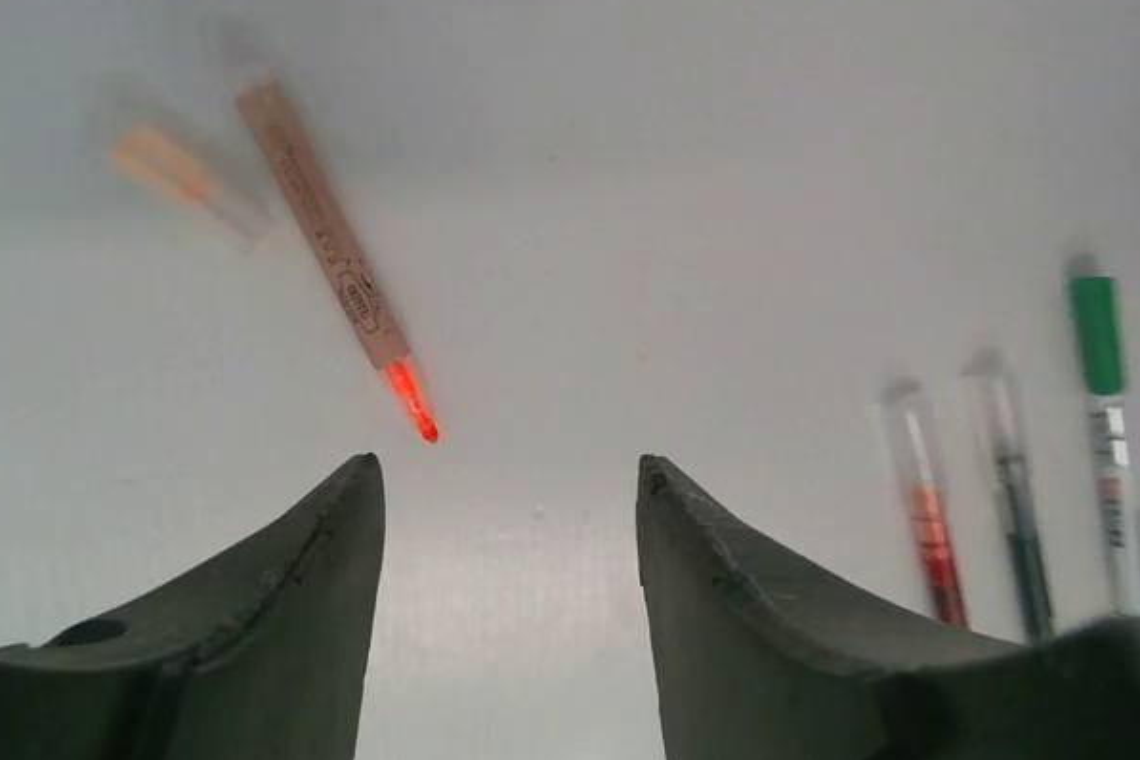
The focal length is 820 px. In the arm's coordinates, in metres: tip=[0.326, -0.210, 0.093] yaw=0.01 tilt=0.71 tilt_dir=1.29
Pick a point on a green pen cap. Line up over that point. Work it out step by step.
Green pen cap: at (1095, 314)
Where the gripper would land: (440, 381)
Gap right in the image: about 0.214 m
Gap up in the image: about 0.013 m
Image right, in the arm's axes = (cos(yaw), sin(yaw)) = (cos(0.01), sin(0.01)) = (1.000, 0.010)
Image up, in the arm's axes = (-sin(yaw), cos(yaw)) = (-0.010, 1.000)
Move = gap right * image right + gap up * image up = 0.214 * (1.000, 0.010) + 0.013 * (-0.010, 1.000) = (0.214, 0.015) m
Goal = tip + move = (0.326, -0.210) + (0.214, 0.015) = (0.540, -0.195) m
Length of the move = sqrt(0.214^2 + 0.015^2) = 0.215 m
Already lined up (within 0.02 m)? 0.215 >= 0.02, so no
